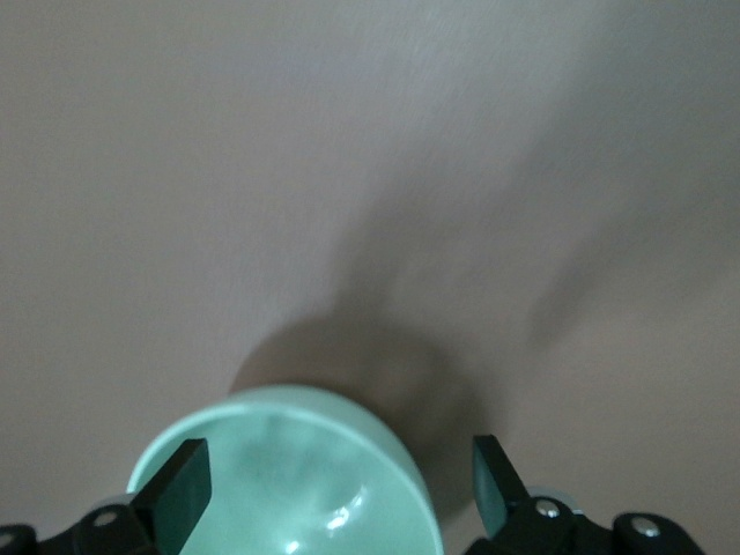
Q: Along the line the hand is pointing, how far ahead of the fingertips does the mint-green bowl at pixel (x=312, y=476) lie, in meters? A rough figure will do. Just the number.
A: 0.06
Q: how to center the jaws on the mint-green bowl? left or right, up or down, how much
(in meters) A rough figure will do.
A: left: 0.02, down: 0.05
